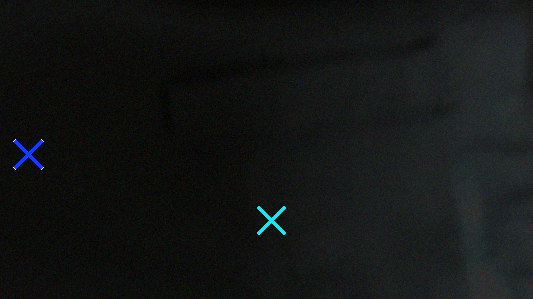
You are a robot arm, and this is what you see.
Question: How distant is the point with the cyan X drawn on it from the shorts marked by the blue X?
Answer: I'd say 49 millimetres.

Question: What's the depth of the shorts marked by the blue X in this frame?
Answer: Roughly 122 millimetres from the viewpoint.

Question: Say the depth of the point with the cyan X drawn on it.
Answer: I'd estimate 132 millimetres.

